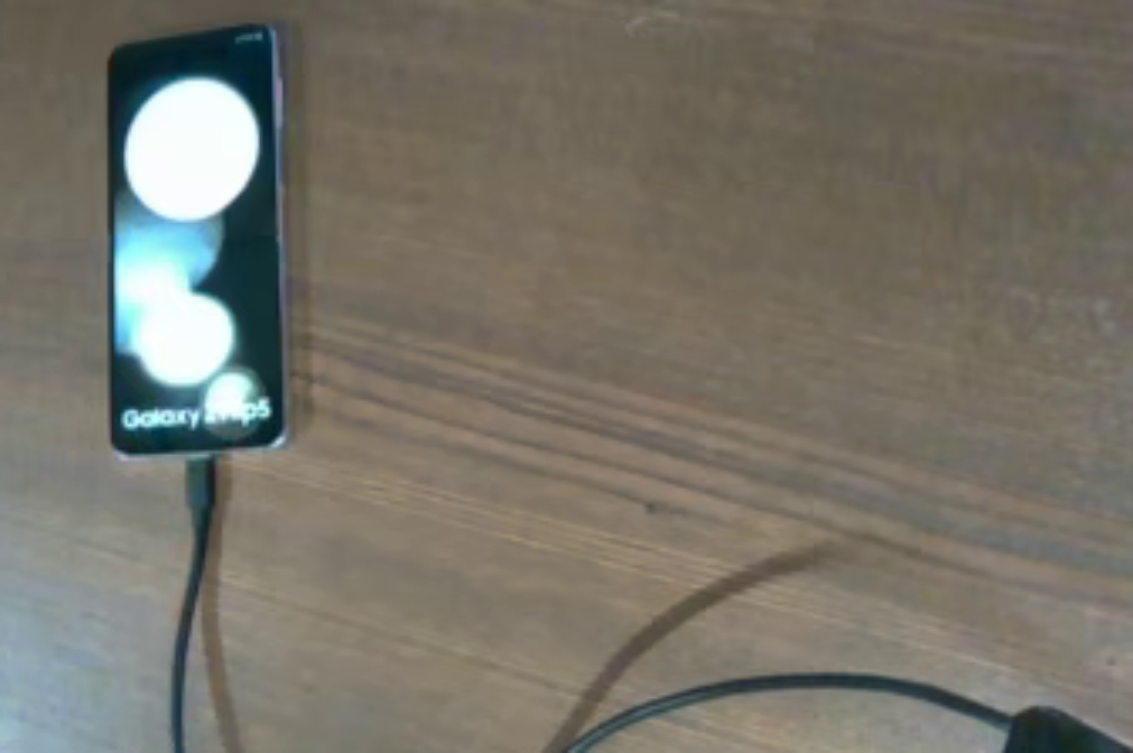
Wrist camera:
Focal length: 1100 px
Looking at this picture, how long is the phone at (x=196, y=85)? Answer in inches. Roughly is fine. 6 in
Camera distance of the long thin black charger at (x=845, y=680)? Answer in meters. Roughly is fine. 0.35 m
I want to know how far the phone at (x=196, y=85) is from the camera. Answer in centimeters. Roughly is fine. 43 cm
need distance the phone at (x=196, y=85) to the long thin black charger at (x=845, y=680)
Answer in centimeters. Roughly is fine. 32 cm
